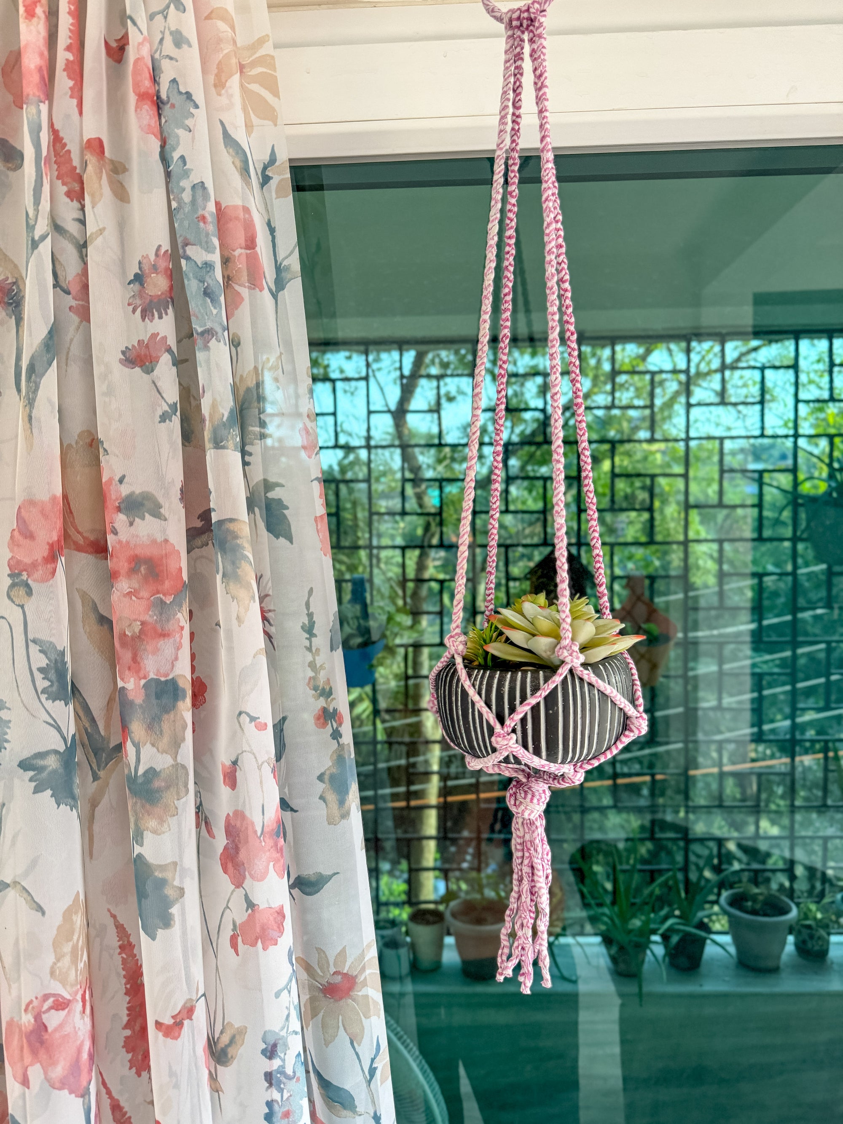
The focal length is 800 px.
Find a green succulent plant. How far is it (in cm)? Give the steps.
Pixel: (544, 634)
Endpoints: (468, 639), (643, 636)
Size in pixels = sqrt((643 - 468)^2 + (639 - 636)^2) = 175 px
Real size ≈ 11.8 cm
Distance = focal length * real size / size in pixels = 800 * 11.8 / 175 = 53.9 cm
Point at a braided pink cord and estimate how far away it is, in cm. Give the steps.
Pixel: (503, 318)
Endpoints: (489, 615), (521, 30)
Size in pixels = sqrt((521 - 489)^2 + (615 - 30)^2) = 586 px
Real size ≈ 42.6 cm
Distance = focal length * real size / size in pixels = 800 * 42.6 / 586 = 58.2 cm
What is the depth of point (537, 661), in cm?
53.0
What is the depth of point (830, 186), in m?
0.787
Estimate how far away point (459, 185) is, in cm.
78.0
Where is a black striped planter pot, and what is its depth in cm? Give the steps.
Pixel: (546, 720)
Endpoints: (438, 707), (623, 712)
Size in pixels = sqrt((623 - 438)^2 + (712 - 707)^2) = 185 px
Real size ≈ 11.9 cm
Distance = focal length * real size / size in pixels = 800 * 11.9 / 185 = 51.5 cm
